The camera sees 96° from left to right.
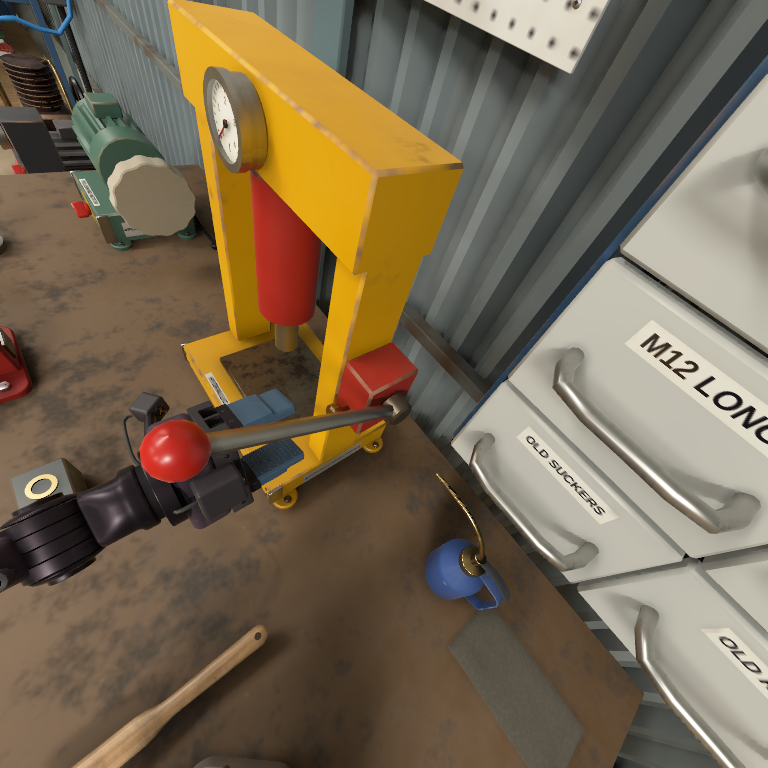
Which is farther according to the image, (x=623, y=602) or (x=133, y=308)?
(x=133, y=308)

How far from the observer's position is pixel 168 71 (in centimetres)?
112.6

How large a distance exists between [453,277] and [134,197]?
2.081 feet

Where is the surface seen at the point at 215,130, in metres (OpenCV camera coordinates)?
(-0.153, -0.230, 0.313)

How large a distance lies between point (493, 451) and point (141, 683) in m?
0.51

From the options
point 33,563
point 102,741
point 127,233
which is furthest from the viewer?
point 127,233

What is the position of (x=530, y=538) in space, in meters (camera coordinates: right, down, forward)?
(0.118, 0.125, 0.279)

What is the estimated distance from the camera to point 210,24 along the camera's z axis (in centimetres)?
31.4

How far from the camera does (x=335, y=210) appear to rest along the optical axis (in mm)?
260

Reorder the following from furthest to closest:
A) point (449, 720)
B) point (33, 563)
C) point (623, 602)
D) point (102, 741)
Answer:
point (449, 720) → point (102, 741) → point (623, 602) → point (33, 563)

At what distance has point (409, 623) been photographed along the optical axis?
1.724 ft

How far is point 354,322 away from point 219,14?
334mm

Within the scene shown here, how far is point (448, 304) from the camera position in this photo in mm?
652

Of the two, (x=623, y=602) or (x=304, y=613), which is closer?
(x=623, y=602)

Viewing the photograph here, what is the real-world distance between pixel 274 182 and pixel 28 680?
2.038ft

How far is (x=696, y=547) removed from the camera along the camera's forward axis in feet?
0.74

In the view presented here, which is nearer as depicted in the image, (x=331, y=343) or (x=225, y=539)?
(x=331, y=343)

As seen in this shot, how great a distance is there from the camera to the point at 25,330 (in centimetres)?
65.5

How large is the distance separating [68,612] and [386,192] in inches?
24.54

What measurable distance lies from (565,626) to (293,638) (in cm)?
44.1

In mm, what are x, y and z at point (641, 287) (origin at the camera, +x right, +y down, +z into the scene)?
(144, -54, 193)

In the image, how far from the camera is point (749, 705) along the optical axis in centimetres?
23.9

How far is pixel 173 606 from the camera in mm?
472
